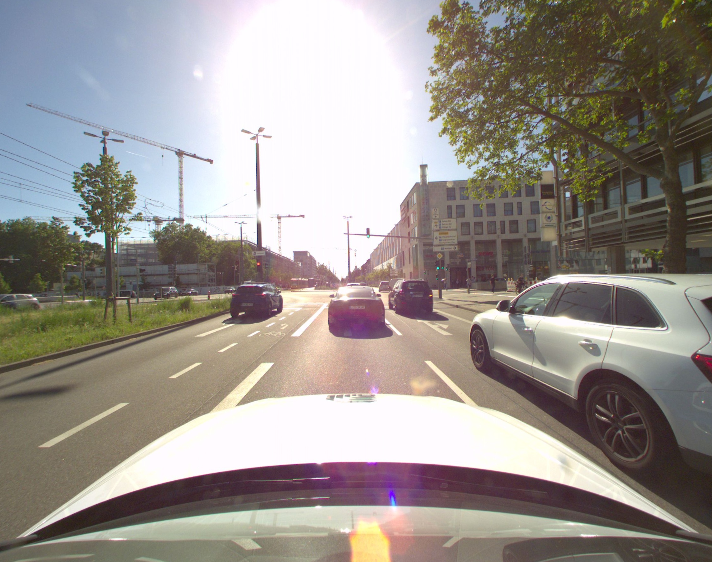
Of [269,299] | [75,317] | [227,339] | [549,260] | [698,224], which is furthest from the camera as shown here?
[549,260]

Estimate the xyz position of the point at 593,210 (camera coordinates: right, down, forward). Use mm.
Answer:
(17414, -5093, 22651)

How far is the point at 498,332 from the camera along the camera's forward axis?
4656 mm

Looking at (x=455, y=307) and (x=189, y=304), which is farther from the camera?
(x=455, y=307)

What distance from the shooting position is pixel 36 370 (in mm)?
5276

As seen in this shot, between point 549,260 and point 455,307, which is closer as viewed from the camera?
point 455,307

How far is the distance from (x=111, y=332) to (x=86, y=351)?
1759mm

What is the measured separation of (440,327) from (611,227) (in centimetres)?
1511

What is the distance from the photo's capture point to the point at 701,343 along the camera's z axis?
81.9 inches

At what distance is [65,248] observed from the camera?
19368 mm

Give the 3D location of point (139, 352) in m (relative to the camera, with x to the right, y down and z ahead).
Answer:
(-4.94, 1.62, 6.72)

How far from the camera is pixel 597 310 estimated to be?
3.36m

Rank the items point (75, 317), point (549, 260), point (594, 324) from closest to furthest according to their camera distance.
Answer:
point (594, 324) < point (75, 317) < point (549, 260)

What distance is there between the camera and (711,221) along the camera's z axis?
13.3 metres

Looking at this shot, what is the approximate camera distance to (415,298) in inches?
561

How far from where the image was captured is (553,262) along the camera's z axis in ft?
196

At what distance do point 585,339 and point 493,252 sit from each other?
205 feet

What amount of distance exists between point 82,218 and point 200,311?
558 centimetres

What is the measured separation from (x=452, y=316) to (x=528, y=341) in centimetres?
995

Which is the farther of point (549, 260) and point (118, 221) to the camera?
point (549, 260)

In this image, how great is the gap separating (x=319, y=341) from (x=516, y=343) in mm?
4959

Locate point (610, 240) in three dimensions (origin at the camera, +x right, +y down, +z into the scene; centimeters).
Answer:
(1600, -249, 1949)

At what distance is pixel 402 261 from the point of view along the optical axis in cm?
7765
